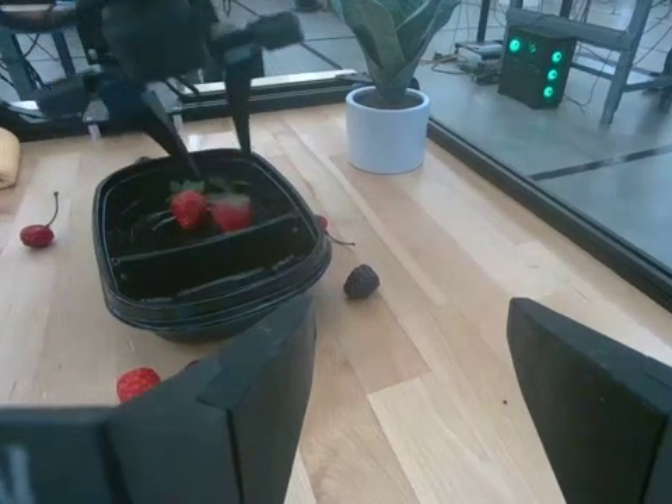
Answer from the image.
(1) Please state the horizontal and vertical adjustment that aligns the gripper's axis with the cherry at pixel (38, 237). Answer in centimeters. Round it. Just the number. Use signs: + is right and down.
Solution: -30, 7
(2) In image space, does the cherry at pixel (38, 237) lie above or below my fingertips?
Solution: above
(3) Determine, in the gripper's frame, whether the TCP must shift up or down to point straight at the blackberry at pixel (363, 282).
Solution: down
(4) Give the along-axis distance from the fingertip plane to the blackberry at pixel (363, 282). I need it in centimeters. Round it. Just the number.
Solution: 22
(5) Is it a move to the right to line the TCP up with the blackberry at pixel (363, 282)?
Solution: no
